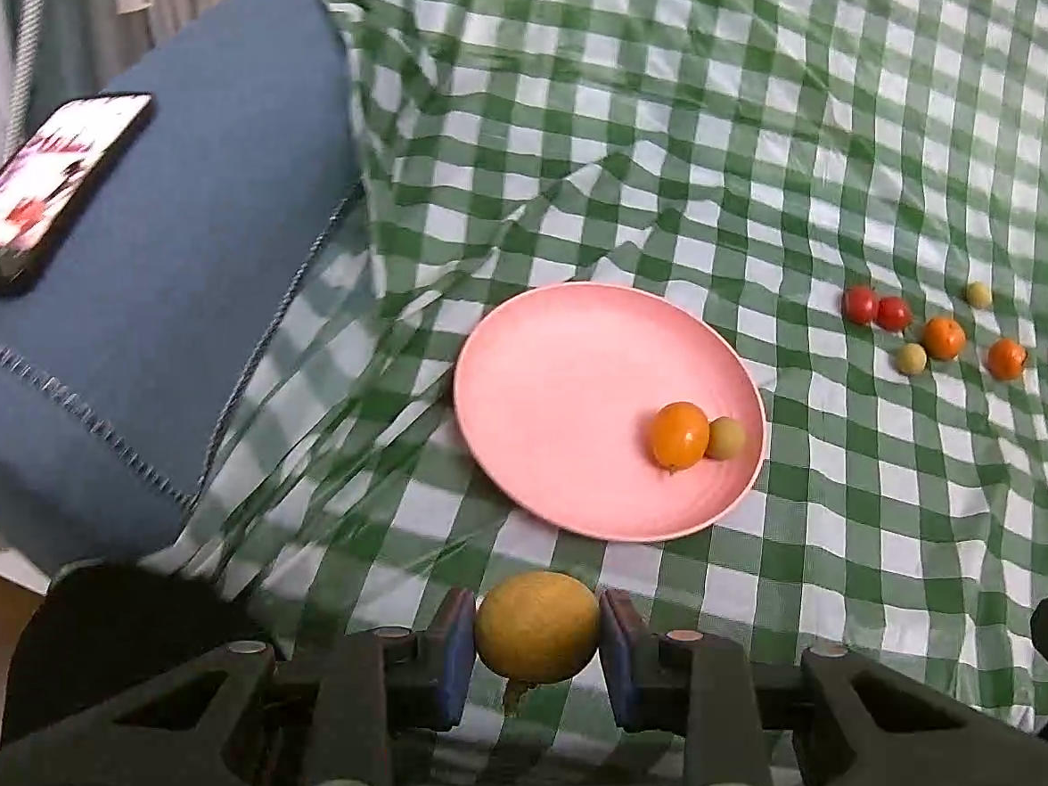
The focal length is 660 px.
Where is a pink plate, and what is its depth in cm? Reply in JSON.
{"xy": [559, 384], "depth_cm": 43.2}
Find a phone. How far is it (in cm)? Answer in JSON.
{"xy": [46, 184], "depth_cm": 25.2}
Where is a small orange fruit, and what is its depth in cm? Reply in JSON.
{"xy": [679, 435], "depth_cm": 39.1}
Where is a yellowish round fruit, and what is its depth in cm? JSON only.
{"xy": [536, 626], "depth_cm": 12.7}
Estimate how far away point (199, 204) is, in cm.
30.6
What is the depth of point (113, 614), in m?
0.263
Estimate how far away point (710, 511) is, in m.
0.380
